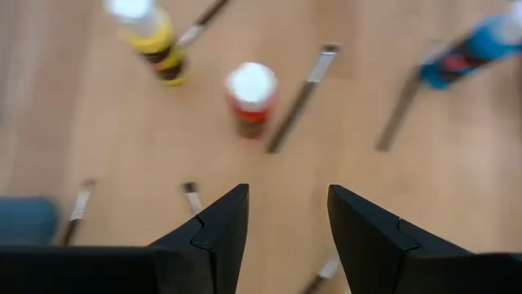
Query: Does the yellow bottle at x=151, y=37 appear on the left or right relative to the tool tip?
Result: left
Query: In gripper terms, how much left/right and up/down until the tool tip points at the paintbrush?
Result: 2.5 cm to the right; 1.3 cm up
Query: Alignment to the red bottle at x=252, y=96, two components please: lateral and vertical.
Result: 1.7 cm to the left; 3.0 cm up
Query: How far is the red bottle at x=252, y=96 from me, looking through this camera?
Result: about 16.5 cm
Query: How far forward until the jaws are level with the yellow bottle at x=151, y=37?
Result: about 10.8 cm
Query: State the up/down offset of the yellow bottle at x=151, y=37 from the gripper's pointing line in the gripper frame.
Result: 6.7 cm up
